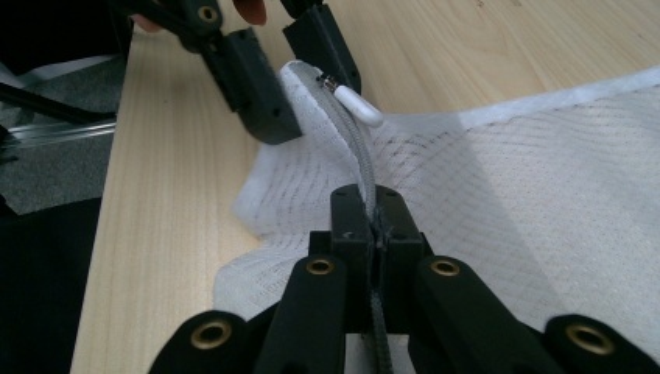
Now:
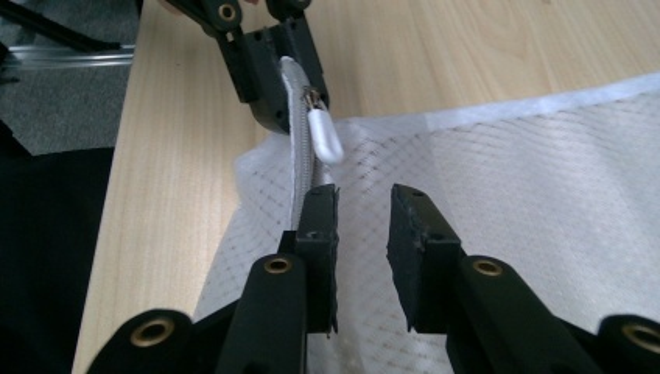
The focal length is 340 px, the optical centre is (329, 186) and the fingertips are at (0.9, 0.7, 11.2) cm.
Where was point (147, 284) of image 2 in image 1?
[141, 325]
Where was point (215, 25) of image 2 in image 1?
[196, 30]
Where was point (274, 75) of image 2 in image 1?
[265, 72]
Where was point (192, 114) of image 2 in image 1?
[182, 145]
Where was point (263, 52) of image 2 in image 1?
[250, 50]
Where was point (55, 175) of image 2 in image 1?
[44, 227]
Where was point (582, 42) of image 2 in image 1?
[562, 34]
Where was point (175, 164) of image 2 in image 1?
[166, 195]
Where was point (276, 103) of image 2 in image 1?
[271, 101]
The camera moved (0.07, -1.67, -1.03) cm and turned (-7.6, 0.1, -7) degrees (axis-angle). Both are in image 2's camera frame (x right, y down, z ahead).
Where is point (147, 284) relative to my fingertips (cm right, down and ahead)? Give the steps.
In image 1: (141, 325)
Lens distortion: small
Corrected for the turn = (141, 325) rotated by (7.6, -0.1, 7) degrees = (135, 252)
Shift in y = 252 - 284 = -32 px
Pixels from centre = 252 - 186 = 66 px
Depth = (focal length · move down - pixels from centre · move ahead) / shift = (340 · (-1.67) - 66 · (-1.03)) / (-32) = (-567.8 - (-67.98)) / (-32) = -499.82 / (-32) = 15.6 cm
Right of the camera = (x - centre x) · depth / focal length = (147 - 329) · 15.6 / 340 = -8.4 cm
Down from the camera = (y - centre y) · depth / focal length = (284 - 186) · 15.6 / 340 = 4.5 cm
From the fingertips = (right, down, depth) - fingertips = (-8.4, 4.5, 15.6) - (0.9, 0.7, 11.2) = (-9.3, 3.8, 4.4) cm
Would the fingertips close on that exact spot? no
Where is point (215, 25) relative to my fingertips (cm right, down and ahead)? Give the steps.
In image 1: (196, 30)
Lens distortion: small
Corrected for the turn = (196, 30) rotated by (7.6, -0.1, 7) degrees = (209, -45)
Shift in y = -45 - 25 = -70 px
Pixels from centre = -45 - 186 = -231 px
Depth = (focal length · move down - pixels from centre · move ahead) / shift = (340 · (-1.67) - (-231) · (-1.03)) / (-70) = (-567.8 - 237.93) / (-70) = -805.73 / (-70) = 11.5 cm
Right of the camera = (x - centre x) · depth / focal length = (215 - 329) · 11.5 / 340 = -3.9 cm
Down from the camera = (y - centre y) · depth / focal length = (25 - 186) · 11.5 / 340 = -5.4 cm
From the fingertips = (right, down, depth) - fingertips = (-3.9, -5.4, 11.5) - (0.9, 0.7, 11.2) = (-4.8, -6.1, 0.3) cm
Would the fingertips close on that exact spot? no
